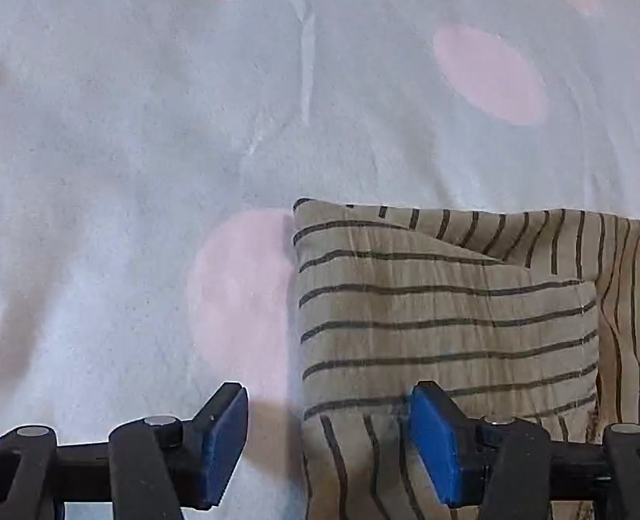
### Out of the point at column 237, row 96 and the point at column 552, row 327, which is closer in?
point at column 552, row 327

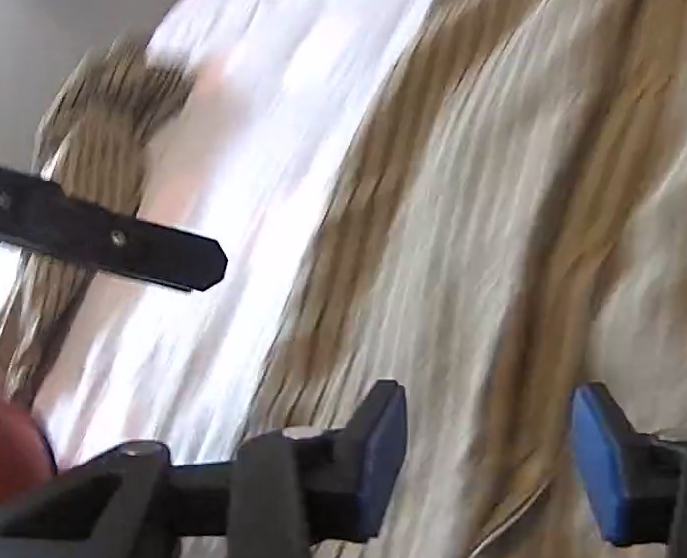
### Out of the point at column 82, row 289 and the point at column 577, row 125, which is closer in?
point at column 577, row 125

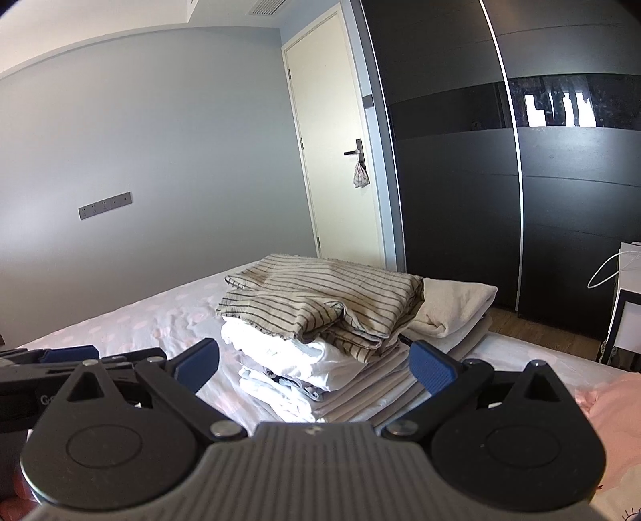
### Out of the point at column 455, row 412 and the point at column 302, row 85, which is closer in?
point at column 455, row 412

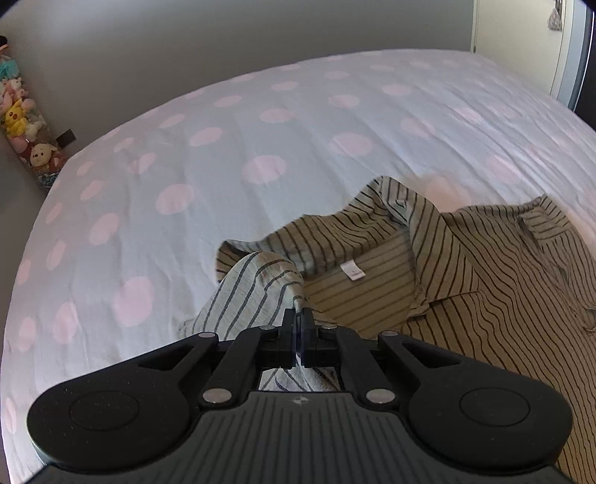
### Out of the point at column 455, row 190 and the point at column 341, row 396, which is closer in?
point at column 341, row 396

